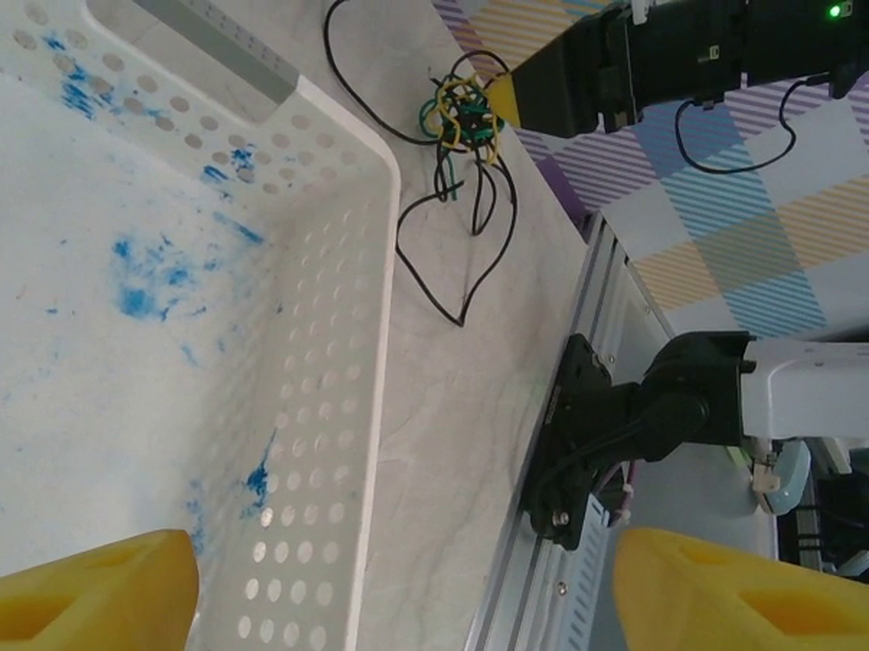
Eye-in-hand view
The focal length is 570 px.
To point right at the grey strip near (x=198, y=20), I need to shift 8.0 centimetres left and 9.1 centimetres up.
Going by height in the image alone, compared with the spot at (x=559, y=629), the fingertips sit higher.
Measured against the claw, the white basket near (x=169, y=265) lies left.
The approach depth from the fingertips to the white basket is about 19.3 centimetres.
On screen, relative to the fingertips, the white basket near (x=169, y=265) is higher.
